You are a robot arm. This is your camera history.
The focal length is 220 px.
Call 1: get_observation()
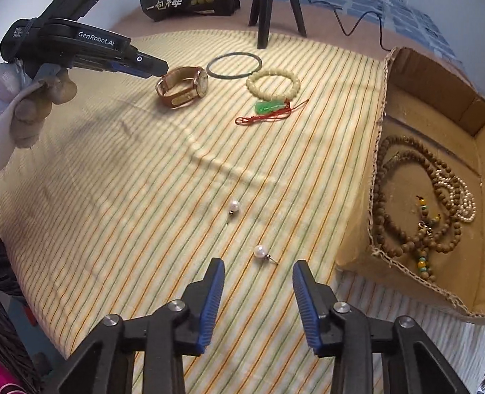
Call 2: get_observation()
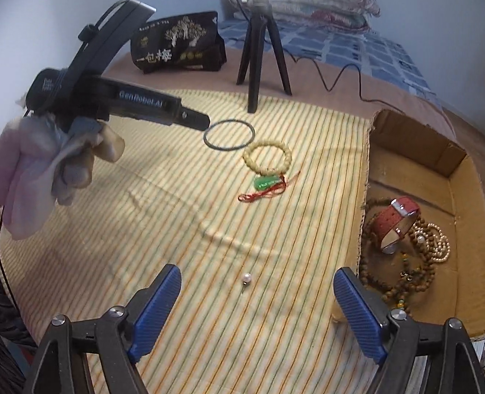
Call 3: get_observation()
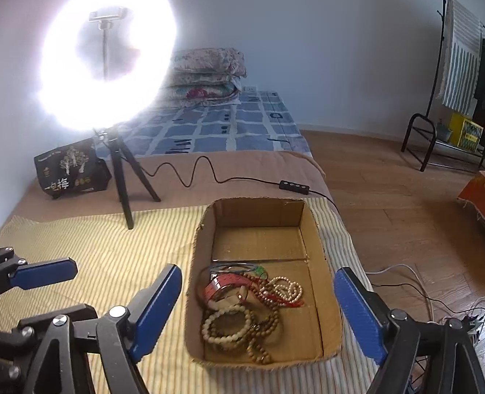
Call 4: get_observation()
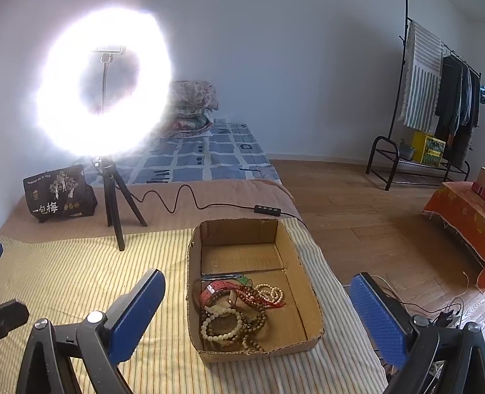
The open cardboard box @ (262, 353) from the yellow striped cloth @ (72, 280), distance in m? They're about 0.379 m apart.
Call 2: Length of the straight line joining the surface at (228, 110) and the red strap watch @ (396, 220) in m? My estimate is 0.283 m.
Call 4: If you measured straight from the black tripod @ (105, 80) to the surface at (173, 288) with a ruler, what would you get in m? roughly 0.400 m
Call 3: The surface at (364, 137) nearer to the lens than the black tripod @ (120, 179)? no
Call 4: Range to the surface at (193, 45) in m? Roughly 1.350 m.
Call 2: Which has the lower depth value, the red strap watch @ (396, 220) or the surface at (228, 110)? The red strap watch @ (396, 220) is closer.
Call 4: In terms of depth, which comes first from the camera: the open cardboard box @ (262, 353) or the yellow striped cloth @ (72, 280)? The open cardboard box, it seems.
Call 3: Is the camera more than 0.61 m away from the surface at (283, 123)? yes
